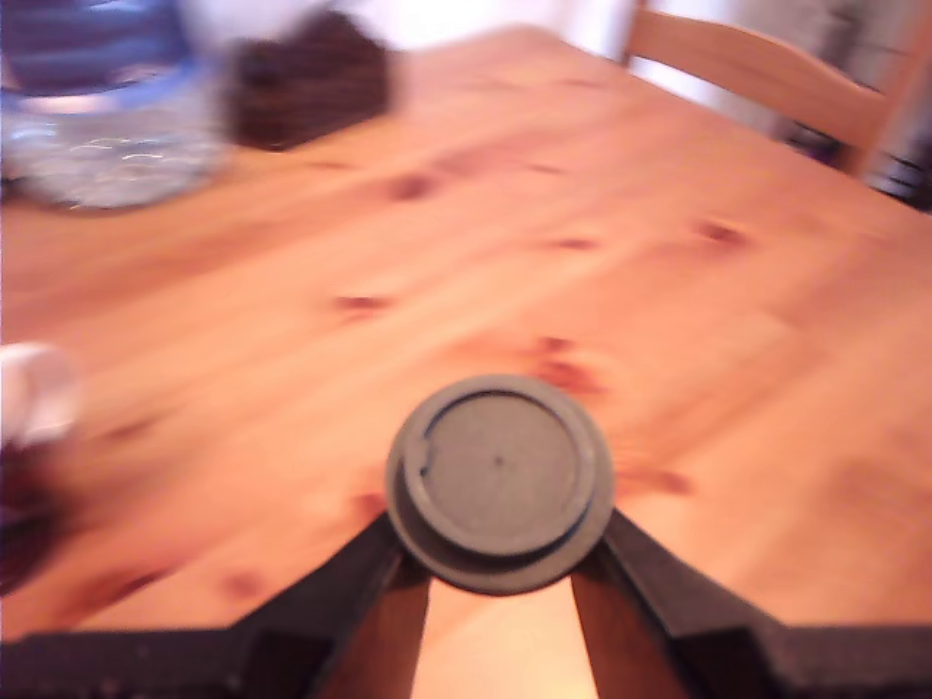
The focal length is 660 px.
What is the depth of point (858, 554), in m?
0.31
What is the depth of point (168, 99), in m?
0.47
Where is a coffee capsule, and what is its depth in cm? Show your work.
Pixel: (500, 481)
Opposite edges: (500, 374), (500, 594)
Size in pixels = 594 − 374 = 220 px
Actual size ≈ 3.4 cm
Distance = focal length × actual size / size in pixels = 660 × 3.4 / 220 = 10.2 cm
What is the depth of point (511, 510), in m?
0.10
